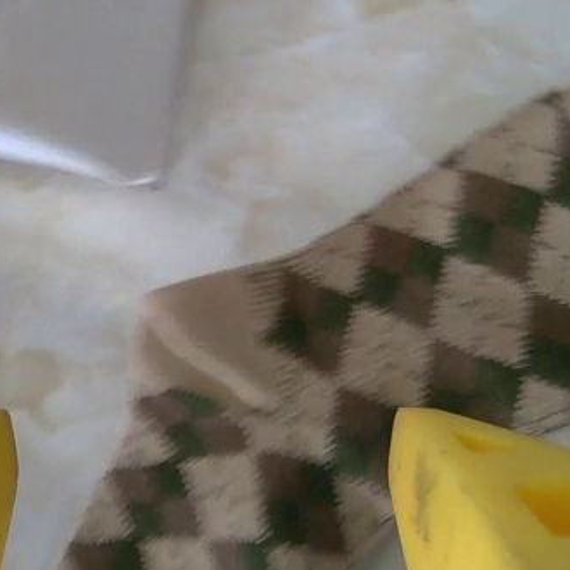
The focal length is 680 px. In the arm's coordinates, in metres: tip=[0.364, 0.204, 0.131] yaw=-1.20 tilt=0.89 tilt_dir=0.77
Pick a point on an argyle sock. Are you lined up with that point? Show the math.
Argyle sock: at (424, 318)
Where the gripper would land if lowered vertically: (377, 435)
Gap right in the image ≈ 0.015 m
Gap up in the image ≈ 0.033 m
Image right, in the arm's axes = (cos(yaw), sin(yaw)) = (cos(-1.20), sin(-1.20)) = (0.362, -0.932)
Image up, in the arm's axes = (-sin(yaw), cos(yaw)) = (0.932, 0.362)
Move = gap right × image right + gap up × image up = 0.015 × (0.362, -0.932) + 0.033 × (0.932, 0.362) = (0.036, -0.002) m
Target = tip + move = (0.364, 0.204) + (0.036, -0.002) = (0.400, 0.202) m
Length of the move = √(0.036² + (-0.002)²) = 0.036 m
Lined up (within 0.02 m)? 0.036 ≥ 0.02, so no
